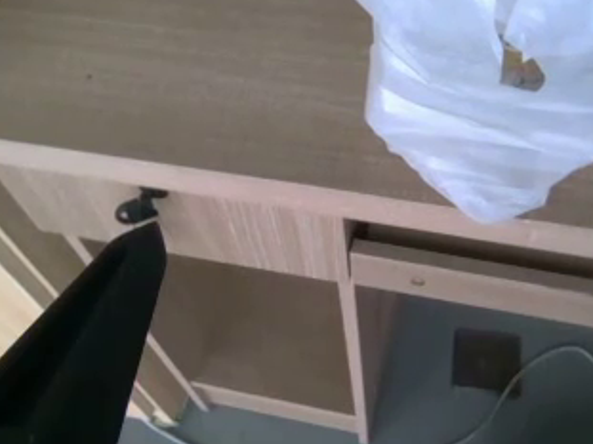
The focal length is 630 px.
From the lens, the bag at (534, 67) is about 28.7cm away.
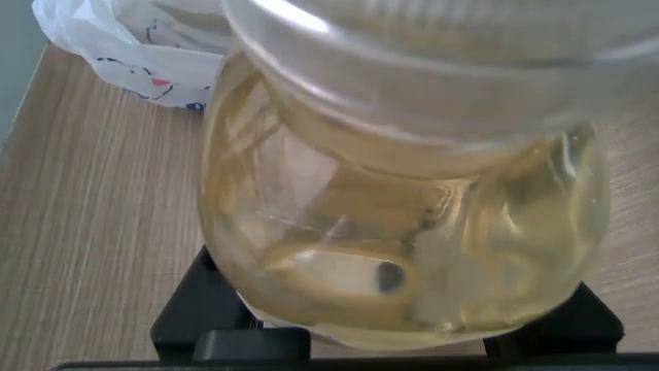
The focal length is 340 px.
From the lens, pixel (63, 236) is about 21.4cm away.
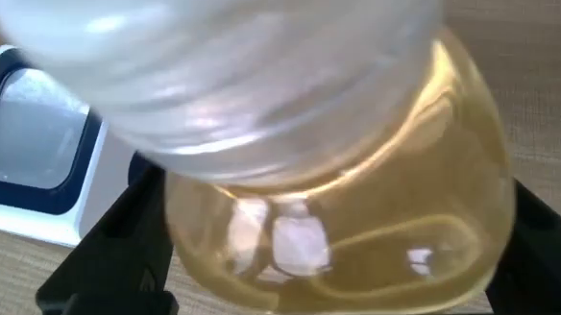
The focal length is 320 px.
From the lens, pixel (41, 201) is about 16.8cm away.
